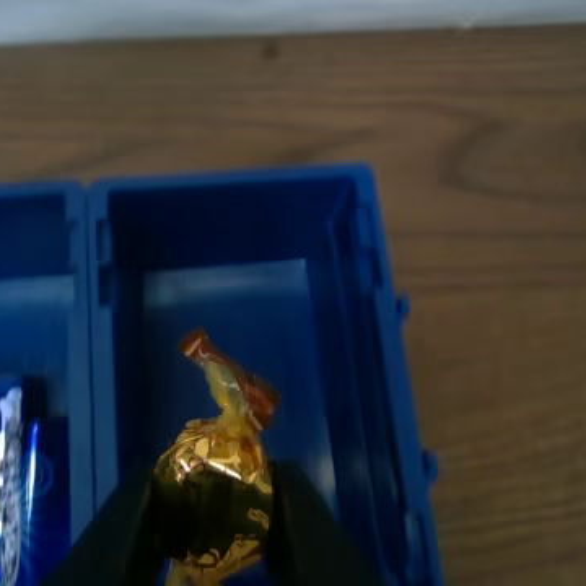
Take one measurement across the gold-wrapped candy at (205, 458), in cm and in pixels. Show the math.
Real size ≈ 1.6 cm
Endpoints: (162, 456), (268, 462)
Size in pixels = sqrt((268 - 162)^2 + (462 - 456)^2) = 106 px
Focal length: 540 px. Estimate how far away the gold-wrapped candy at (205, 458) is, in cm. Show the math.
Depth = focal length * real size / size in pixels = 540 * 1.6 / 106 = 8.2 cm
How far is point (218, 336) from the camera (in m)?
0.248
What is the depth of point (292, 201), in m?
0.205
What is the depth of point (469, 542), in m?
0.234
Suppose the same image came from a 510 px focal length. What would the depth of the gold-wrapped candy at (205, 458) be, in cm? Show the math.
Depth = focal length * real size / size in pixels = 510 * 1.6 / 106 = 7.7 cm
